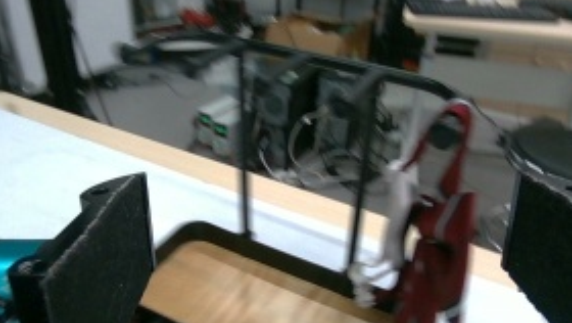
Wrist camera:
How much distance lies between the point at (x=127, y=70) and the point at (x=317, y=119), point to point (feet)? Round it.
4 ft
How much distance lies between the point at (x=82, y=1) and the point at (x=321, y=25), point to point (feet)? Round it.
5 ft
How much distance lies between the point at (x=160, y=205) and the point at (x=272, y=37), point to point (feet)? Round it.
8 ft
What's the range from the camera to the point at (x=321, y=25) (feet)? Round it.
9 ft
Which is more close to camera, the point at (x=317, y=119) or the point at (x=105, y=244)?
the point at (x=105, y=244)
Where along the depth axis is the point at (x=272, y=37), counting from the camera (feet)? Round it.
9 ft
